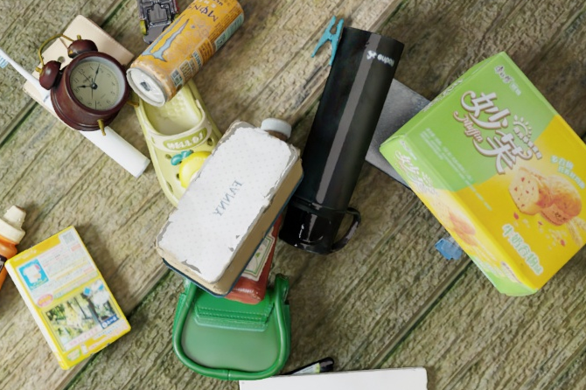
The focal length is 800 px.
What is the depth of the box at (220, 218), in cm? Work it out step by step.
Endpoints: (273, 135), (185, 276)
Physical size: about 17.1 cm
Size in pixels = sqrt((273 - 185)^2 + (276 - 135)^2) = 166 px
Depth = focal length * physical size / size in pixels = 800 * 17.1 / 166 = 82.4 cm
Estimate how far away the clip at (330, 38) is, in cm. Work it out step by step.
Endpoints: (344, 22), (328, 61)
Physical size: about 4.8 cm
Size in pixels = sqrt((344 - 328)^2 + (61 - 22)^2) = 42 px
Depth = focal length * physical size / size in pixels = 800 * 4.8 / 42 = 91.4 cm
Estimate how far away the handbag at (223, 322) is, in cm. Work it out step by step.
Endpoints: (172, 327), (291, 327)
Physical size: about 13.2 cm
Size in pixels = 291 - 172 = 119 px
Depth = focal length * physical size / size in pixels = 800 * 13.2 / 119 = 88.7 cm
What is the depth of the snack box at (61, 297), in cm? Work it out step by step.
Endpoints: (38, 243), (98, 351)
Physical size: about 14.1 cm
Size in pixels = sqrt((98 - 38)^2 + (351 - 243)^2) = 124 px
Depth = focal length * physical size / size in pixels = 800 * 14.1 / 124 = 91.0 cm
